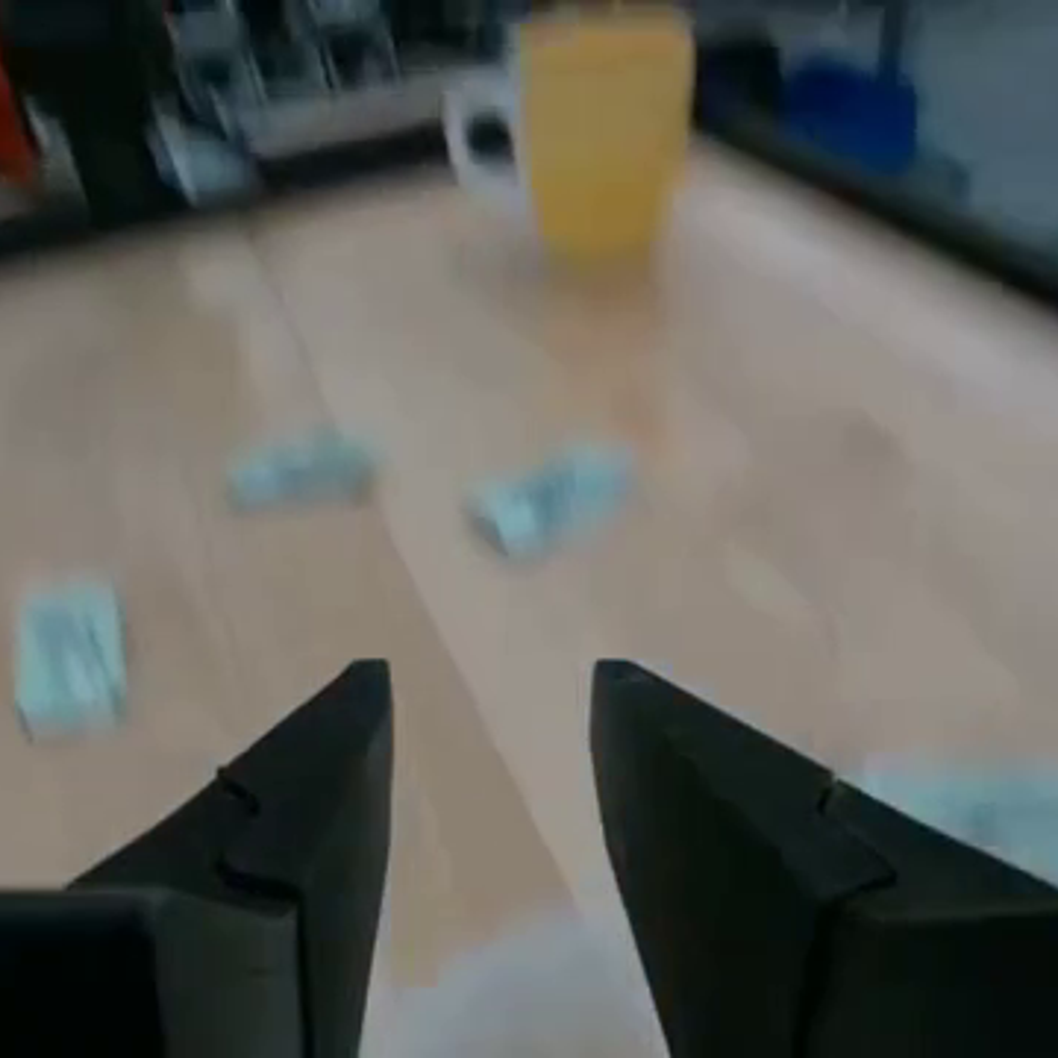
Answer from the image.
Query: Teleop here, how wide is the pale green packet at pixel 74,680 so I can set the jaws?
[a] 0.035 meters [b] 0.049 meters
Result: [a]
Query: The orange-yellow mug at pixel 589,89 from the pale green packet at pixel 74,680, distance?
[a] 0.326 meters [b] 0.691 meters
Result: [a]
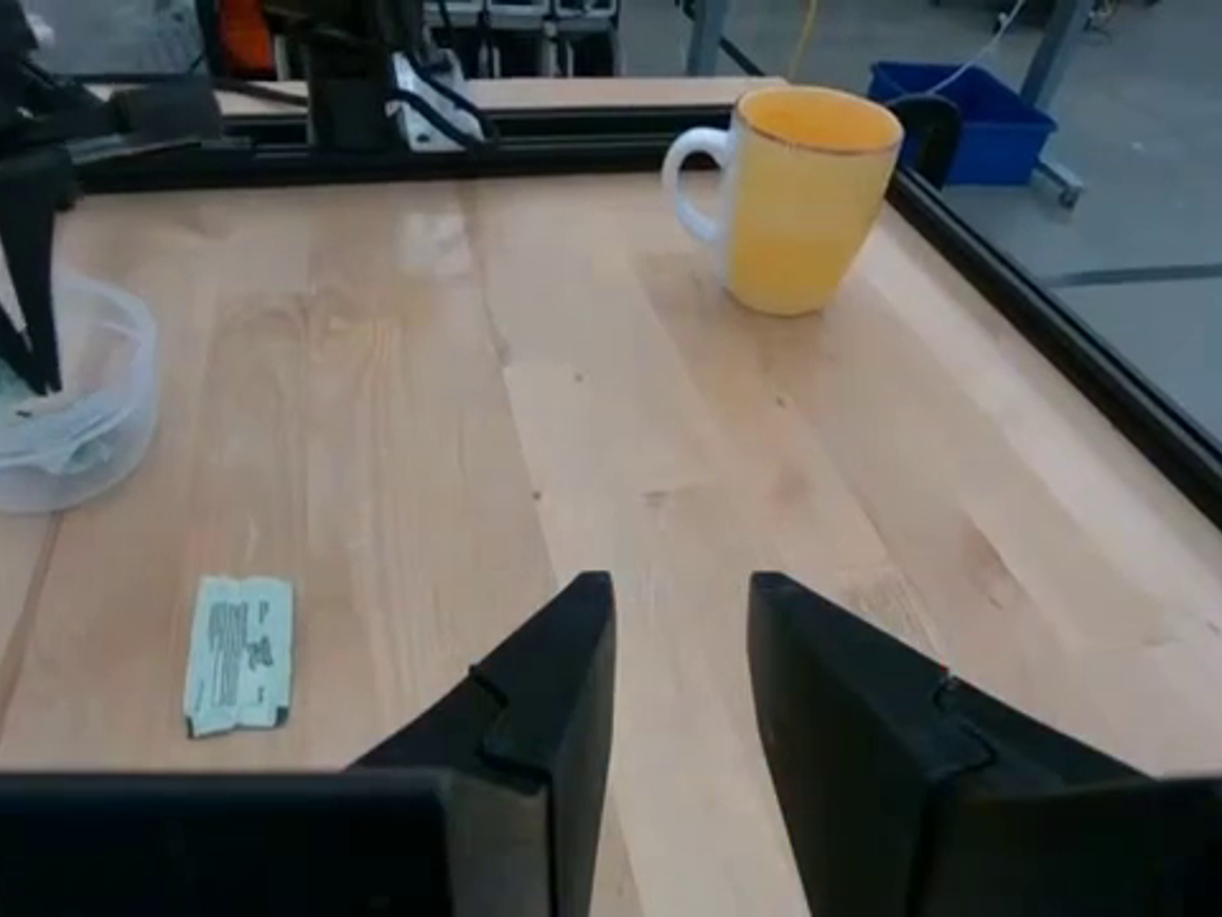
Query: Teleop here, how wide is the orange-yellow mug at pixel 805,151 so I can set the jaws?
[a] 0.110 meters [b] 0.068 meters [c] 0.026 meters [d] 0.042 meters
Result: [a]
